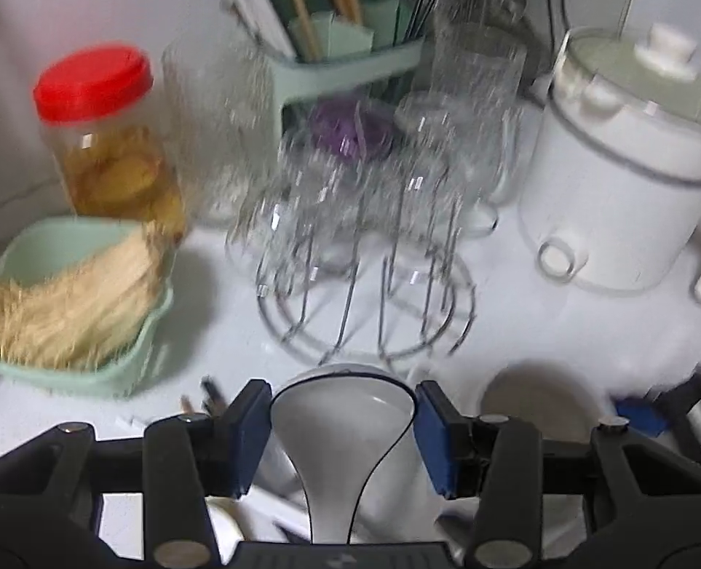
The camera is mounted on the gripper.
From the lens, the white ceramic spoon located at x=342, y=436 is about 146 mm away.
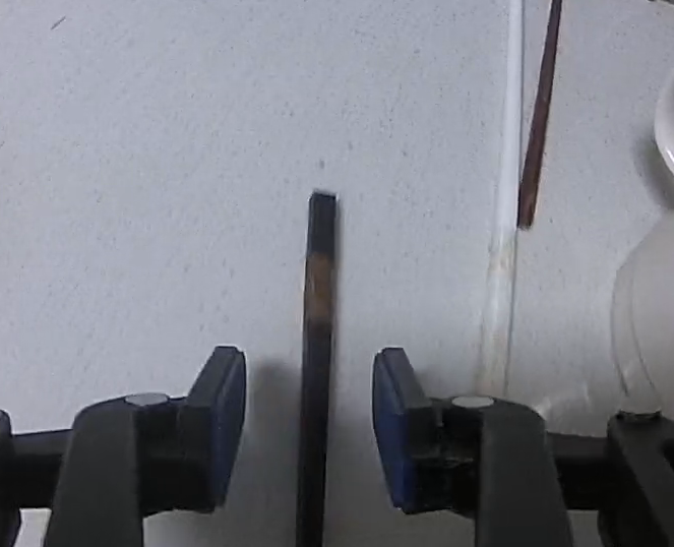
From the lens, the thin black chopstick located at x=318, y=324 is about 209 mm away.
